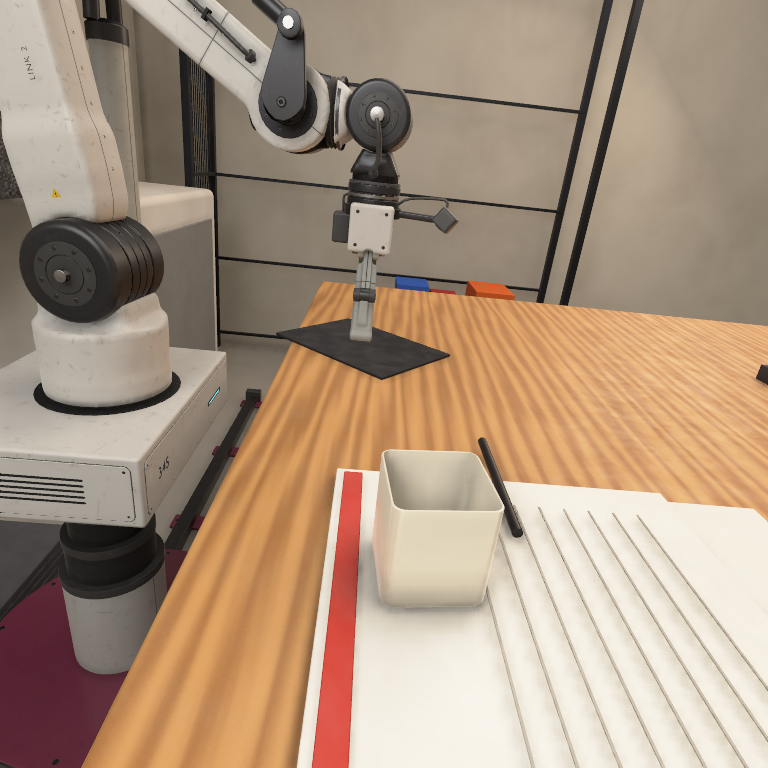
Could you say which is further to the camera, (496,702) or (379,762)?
(496,702)

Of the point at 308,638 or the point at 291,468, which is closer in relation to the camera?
the point at 308,638

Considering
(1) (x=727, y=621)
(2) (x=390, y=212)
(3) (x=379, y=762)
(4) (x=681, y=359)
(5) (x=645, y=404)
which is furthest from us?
(4) (x=681, y=359)

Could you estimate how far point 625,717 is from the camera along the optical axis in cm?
35.1

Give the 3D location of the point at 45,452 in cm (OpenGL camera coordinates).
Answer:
(-39.0, -7.9, -58.2)

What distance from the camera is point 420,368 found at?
0.977 meters

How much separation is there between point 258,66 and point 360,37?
2507 millimetres

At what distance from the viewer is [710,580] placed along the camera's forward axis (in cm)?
48.7

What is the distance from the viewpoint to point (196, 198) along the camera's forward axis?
83.74 inches

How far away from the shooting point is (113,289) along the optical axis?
2.065 feet

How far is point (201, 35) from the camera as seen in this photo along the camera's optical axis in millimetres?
539

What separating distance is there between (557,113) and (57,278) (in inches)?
112.19

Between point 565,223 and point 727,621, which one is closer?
point 727,621

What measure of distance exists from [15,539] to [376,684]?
1.371m

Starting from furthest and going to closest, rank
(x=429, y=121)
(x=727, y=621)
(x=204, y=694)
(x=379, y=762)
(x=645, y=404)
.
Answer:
1. (x=429, y=121)
2. (x=645, y=404)
3. (x=727, y=621)
4. (x=204, y=694)
5. (x=379, y=762)

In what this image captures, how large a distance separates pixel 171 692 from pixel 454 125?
2957 mm

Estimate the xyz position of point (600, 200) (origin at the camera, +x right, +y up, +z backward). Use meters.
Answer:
(1.252, 1.061, -2.921)

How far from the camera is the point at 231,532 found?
50.0cm

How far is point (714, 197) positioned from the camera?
292.2cm

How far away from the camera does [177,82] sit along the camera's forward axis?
266.6 cm

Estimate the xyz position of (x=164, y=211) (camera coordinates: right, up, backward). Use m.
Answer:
(-0.787, 0.618, -1.812)

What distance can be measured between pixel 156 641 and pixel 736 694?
1.409 ft

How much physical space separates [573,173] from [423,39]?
1079 mm
